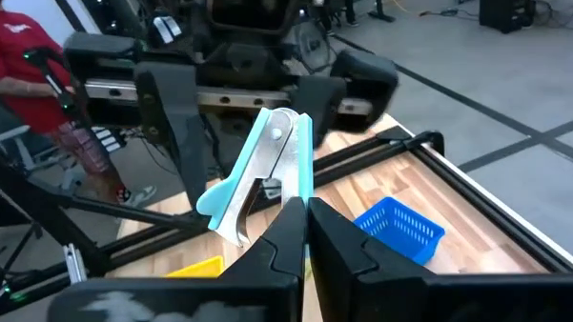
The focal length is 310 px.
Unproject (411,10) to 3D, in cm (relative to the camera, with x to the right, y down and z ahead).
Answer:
(167.6, -201.6, 416.9)

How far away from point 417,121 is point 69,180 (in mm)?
2890

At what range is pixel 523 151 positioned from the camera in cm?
171.5

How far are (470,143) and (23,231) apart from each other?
3.662m

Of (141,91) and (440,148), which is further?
(440,148)

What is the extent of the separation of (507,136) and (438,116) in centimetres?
47.0

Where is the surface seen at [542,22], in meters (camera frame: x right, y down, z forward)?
(2.350, -1.271, 2.856)

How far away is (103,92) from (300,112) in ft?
0.332

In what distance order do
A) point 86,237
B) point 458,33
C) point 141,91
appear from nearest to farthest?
point 141,91 < point 86,237 < point 458,33

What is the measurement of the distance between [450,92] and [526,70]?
0.576m

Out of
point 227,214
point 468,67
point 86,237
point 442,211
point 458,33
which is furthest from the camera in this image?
point 458,33

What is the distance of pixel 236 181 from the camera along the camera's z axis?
0.119 m

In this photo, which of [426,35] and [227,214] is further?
[426,35]

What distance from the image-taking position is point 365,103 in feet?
0.595

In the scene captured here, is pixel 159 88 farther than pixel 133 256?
No

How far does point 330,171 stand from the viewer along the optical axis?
696 mm

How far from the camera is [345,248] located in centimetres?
7.1

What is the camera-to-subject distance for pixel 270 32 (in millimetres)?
157

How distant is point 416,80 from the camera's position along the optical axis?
2724mm

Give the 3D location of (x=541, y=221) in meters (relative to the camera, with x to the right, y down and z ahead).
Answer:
(1.122, 0.267, 1.369)

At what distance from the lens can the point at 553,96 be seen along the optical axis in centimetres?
204.8

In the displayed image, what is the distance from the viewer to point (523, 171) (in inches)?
63.26

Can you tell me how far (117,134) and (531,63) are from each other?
9.830ft
